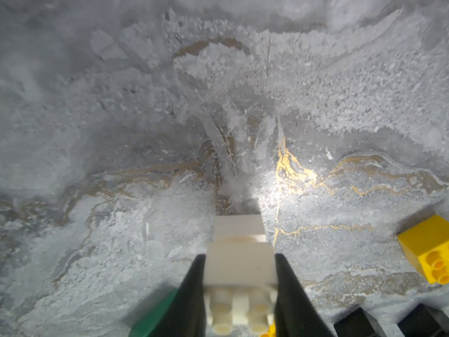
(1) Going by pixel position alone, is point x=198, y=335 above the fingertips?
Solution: no
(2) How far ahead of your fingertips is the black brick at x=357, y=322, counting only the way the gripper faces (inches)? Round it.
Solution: 1
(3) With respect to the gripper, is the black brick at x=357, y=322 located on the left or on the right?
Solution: right
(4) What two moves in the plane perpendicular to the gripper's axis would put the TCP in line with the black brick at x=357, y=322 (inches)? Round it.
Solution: 4 to the right and 4 down
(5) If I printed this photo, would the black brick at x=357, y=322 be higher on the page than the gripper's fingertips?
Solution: no
